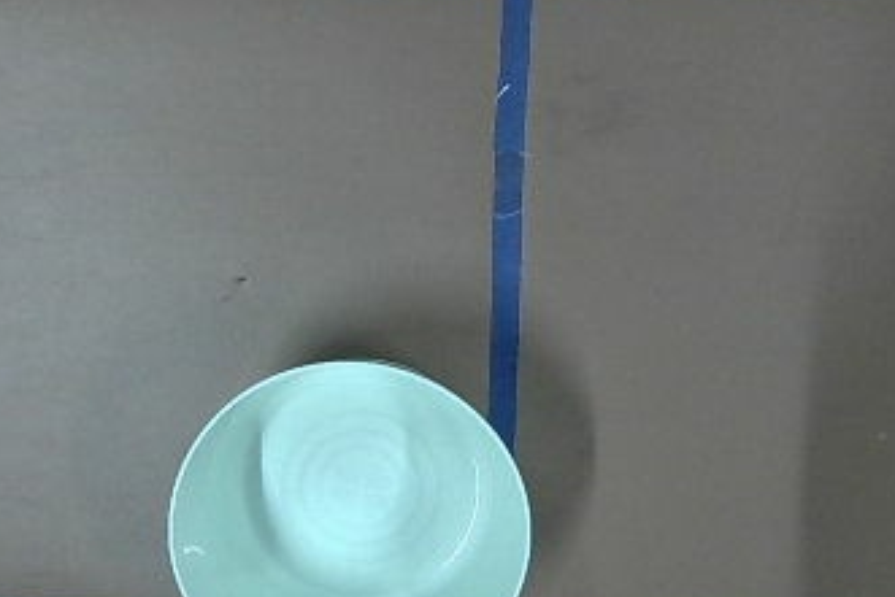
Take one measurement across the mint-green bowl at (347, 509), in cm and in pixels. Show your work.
Physical size ≈ 11.9 cm
Edge pixels: (168, 532), (528, 532)
Apparent size = 528 - 168 = 360 px
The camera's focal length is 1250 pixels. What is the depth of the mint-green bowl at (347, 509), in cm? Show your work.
Depth = focal length × physical size / apparent size = 1250 × 11.9 / 360 = 41.3 cm
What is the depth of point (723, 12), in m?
0.416
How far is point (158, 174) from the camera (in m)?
0.426
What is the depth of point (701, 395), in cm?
44.4
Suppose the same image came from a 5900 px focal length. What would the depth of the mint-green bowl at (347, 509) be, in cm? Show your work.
Depth = focal length × physical size / apparent size = 5900 × 11.9 / 360 = 195.0 cm
